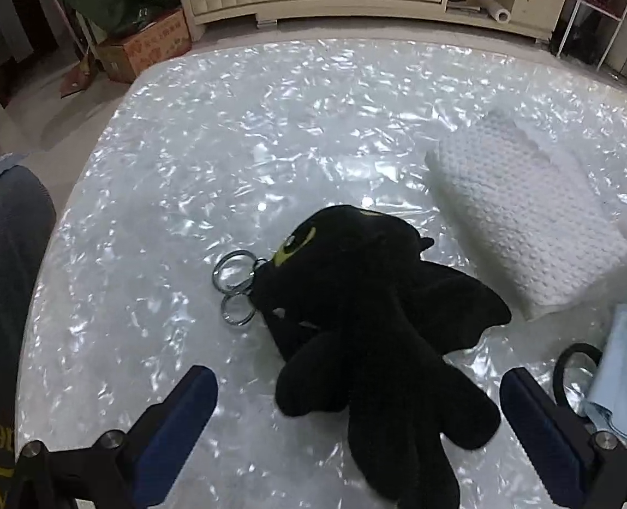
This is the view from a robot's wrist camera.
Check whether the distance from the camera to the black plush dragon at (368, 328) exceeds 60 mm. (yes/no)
Yes
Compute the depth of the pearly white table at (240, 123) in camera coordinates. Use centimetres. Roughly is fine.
Approximately 25 cm
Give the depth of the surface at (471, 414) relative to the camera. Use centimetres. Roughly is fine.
Approximately 11 cm
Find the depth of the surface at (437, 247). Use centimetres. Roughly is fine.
Approximately 19 cm
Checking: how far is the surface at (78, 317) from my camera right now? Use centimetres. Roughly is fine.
Approximately 18 cm
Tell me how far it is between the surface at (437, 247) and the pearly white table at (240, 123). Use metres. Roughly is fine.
Approximately 0.18 m
